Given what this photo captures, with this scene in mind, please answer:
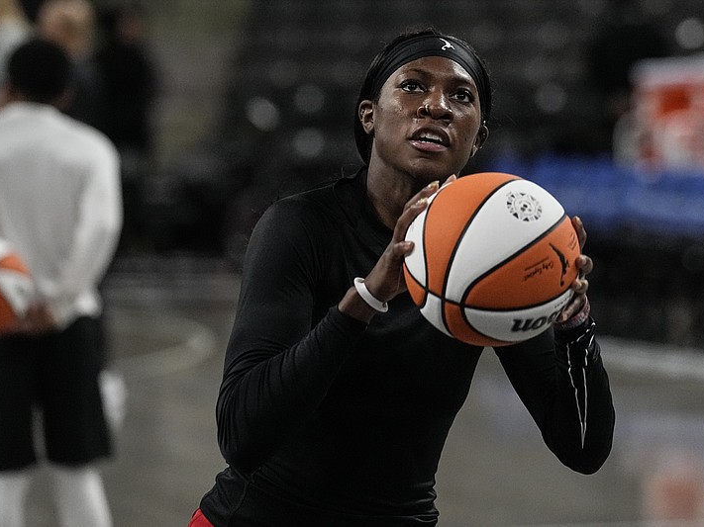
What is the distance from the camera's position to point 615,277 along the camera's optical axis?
2144cm

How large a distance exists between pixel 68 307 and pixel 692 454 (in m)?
5.60

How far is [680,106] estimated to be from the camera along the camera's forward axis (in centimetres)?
2166

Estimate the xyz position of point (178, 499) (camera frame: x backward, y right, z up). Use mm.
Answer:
(-12399, -720, -983)

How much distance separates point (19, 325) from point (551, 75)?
2151 centimetres

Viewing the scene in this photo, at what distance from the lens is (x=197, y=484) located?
12914 millimetres

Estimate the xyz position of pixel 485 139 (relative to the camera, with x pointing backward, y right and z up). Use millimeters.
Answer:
(-5590, 250, 232)

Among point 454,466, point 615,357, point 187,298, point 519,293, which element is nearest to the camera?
point 519,293

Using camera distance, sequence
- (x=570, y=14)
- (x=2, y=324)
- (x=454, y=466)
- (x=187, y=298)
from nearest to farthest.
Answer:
(x=2, y=324)
(x=454, y=466)
(x=187, y=298)
(x=570, y=14)

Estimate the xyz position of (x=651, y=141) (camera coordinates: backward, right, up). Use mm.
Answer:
(-22061, 2211, 900)

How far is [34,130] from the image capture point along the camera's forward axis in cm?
941

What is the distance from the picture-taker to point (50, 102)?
9.52 meters

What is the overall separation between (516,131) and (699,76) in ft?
26.2

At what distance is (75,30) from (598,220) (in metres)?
7.61

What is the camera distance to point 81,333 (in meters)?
9.40

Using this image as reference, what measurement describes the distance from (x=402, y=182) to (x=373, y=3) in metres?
28.7

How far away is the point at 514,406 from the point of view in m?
16.9

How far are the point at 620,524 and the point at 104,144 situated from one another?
2.89 m

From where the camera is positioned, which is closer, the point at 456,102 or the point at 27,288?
the point at 456,102

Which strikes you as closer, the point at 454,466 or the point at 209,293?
the point at 454,466

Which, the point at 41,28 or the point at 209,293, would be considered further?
the point at 209,293

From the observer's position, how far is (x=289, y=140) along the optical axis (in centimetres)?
3022

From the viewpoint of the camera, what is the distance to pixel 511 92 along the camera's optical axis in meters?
29.6
